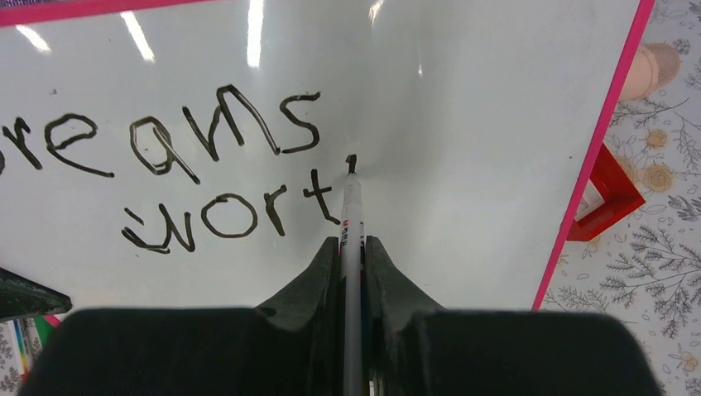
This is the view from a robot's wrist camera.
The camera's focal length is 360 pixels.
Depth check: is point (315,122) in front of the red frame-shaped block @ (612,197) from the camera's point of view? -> yep
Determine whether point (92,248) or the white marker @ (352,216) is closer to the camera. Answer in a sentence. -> Pretty sure it's the white marker @ (352,216).
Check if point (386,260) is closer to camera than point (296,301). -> nope
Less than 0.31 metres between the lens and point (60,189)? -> yep
